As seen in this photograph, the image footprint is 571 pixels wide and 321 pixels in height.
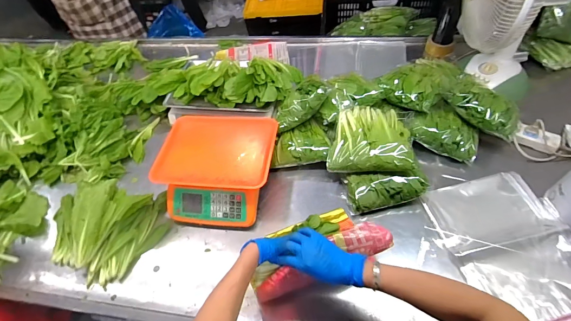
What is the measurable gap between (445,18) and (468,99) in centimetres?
36.9

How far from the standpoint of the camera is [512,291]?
59.9cm

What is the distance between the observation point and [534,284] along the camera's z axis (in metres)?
0.60

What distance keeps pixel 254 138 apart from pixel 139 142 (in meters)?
0.41

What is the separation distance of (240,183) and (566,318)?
691mm

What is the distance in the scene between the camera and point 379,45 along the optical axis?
1.10 m

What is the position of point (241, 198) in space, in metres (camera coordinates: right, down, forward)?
(-0.105, 0.091, 0.728)

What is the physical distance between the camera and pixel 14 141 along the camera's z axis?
2.909ft

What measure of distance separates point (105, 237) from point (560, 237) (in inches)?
39.72

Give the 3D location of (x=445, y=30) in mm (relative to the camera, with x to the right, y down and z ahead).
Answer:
(524, -426, 985)

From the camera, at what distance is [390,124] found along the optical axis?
75.5 centimetres

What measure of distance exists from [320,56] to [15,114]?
1.00 meters

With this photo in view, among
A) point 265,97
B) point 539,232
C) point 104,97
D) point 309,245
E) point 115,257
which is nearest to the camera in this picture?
point 309,245

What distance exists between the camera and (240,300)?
48.9 cm

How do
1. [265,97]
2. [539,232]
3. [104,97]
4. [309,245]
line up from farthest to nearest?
1. [104,97]
2. [265,97]
3. [539,232]
4. [309,245]

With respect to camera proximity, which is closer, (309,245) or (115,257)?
(309,245)

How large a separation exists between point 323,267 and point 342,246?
7.9 centimetres

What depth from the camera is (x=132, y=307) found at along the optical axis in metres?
0.66

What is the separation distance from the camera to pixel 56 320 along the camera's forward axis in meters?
0.90

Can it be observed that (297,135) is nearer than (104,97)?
Yes

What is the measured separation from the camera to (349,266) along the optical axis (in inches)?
20.45

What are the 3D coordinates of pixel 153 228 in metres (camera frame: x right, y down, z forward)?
(-0.339, 0.173, 0.770)

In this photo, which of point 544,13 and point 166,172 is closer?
point 166,172
